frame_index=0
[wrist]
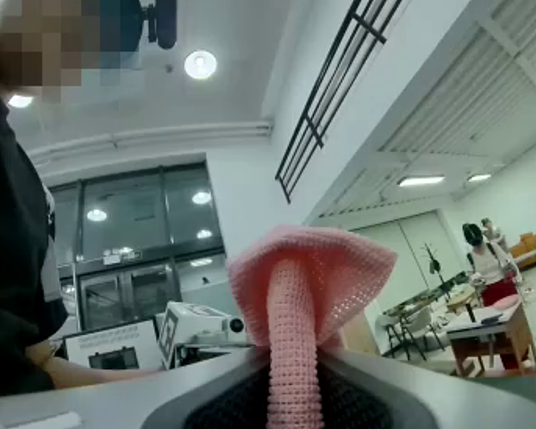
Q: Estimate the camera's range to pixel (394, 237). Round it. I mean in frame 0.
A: 5.0 metres.
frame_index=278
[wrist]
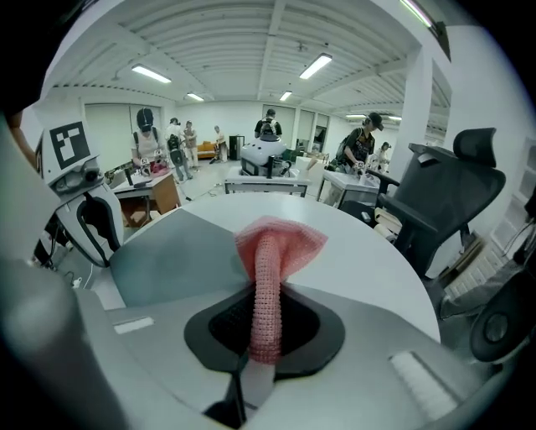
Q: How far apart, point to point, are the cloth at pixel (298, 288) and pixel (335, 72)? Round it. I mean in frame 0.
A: It comes to 3.1 metres.
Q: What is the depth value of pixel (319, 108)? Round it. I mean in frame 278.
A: It's about 4.8 metres away.
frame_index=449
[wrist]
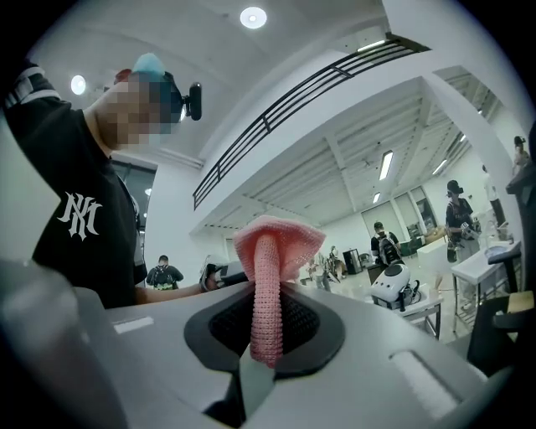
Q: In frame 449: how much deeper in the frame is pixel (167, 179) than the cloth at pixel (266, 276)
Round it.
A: Pixel (167, 179) is 3.2 metres farther back.
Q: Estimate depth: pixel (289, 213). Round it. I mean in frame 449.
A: 4.2 metres from the camera.
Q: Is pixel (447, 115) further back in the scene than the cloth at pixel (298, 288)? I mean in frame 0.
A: Yes
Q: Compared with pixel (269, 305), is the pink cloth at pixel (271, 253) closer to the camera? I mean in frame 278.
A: No
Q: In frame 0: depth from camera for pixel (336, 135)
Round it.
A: Somewhere near 2.7 metres.
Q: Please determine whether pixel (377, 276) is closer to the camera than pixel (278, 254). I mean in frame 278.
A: No
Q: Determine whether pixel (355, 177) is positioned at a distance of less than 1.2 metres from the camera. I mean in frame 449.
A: No
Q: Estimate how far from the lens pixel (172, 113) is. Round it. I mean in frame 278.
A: I'd estimate 3.7 metres.
